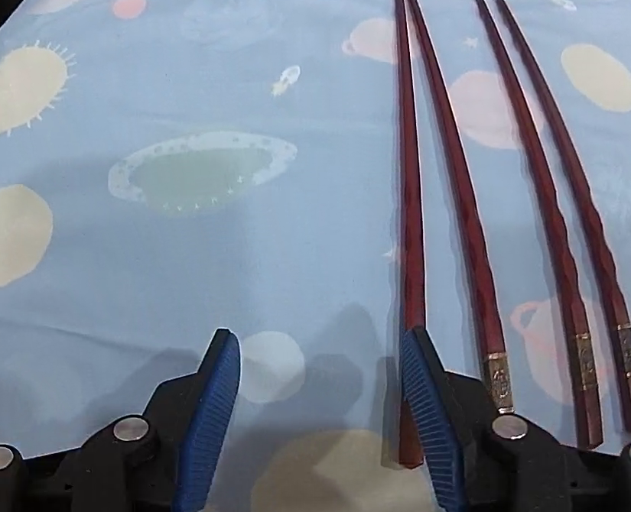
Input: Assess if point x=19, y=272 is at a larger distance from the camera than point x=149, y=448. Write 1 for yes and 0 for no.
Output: 1
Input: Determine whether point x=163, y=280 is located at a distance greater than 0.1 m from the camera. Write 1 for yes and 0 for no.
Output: 1
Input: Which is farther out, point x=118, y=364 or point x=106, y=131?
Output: point x=106, y=131
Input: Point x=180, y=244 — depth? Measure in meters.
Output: 0.164
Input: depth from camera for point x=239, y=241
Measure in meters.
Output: 0.165
